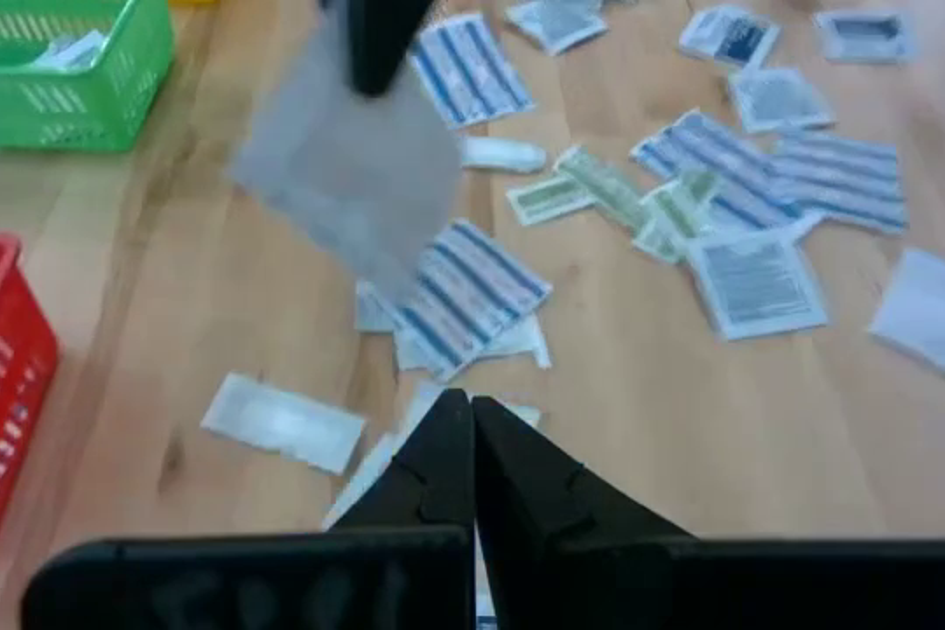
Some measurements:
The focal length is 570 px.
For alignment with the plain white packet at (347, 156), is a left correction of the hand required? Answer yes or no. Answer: Yes.
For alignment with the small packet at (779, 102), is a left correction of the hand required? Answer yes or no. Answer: No.
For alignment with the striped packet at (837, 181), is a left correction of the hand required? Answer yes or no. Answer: No.
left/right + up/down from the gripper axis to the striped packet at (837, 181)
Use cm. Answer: 19.4 centimetres to the right / 2.5 centimetres up.
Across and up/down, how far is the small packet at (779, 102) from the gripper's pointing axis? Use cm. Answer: 18.5 centimetres to the right / 6.2 centimetres up.
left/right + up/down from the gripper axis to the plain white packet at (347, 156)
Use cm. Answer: 3.1 centimetres to the left / 4.4 centimetres up.
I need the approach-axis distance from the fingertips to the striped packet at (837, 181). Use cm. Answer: 18.9 centimetres.
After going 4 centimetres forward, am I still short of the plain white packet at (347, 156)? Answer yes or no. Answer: Yes.
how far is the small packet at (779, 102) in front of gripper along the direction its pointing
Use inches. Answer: 9.3 inches.
